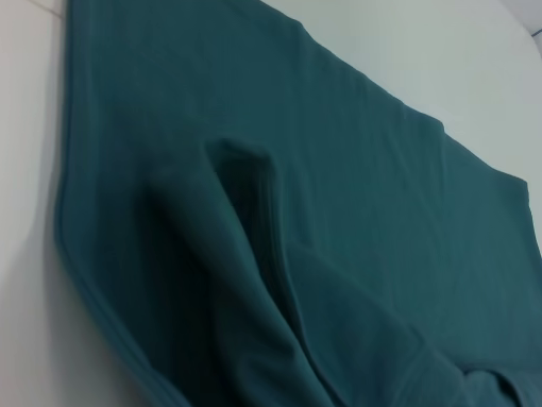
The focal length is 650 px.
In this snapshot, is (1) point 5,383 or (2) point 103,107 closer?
(1) point 5,383

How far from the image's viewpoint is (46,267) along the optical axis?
247mm

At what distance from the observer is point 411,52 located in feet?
2.17

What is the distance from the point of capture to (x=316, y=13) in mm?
534

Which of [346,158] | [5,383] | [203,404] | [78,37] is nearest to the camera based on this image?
[5,383]

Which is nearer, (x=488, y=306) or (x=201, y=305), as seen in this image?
(x=201, y=305)

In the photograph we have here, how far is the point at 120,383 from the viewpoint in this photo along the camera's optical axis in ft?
0.81

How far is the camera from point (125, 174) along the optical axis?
0.29 m

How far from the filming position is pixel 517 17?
1.10m

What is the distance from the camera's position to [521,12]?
43.09 inches

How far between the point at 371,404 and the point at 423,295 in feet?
0.49

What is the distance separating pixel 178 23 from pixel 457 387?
0.25m

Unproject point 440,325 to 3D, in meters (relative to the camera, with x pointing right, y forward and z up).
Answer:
(0.117, 0.451, -0.085)

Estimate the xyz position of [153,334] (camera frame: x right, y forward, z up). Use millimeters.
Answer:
(-49, 265, -54)

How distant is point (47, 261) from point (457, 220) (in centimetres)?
39.3

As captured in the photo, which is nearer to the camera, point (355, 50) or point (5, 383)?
point (5, 383)

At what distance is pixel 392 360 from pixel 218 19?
9.21 inches

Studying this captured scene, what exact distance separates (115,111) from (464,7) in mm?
707

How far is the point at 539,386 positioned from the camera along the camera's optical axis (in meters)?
0.52

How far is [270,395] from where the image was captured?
10.59 inches

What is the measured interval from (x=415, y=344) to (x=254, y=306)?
10.1 cm

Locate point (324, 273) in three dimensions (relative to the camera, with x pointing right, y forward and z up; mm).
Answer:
(27, 323, -35)

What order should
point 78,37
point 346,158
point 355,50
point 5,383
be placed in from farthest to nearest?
point 355,50 > point 346,158 > point 78,37 > point 5,383
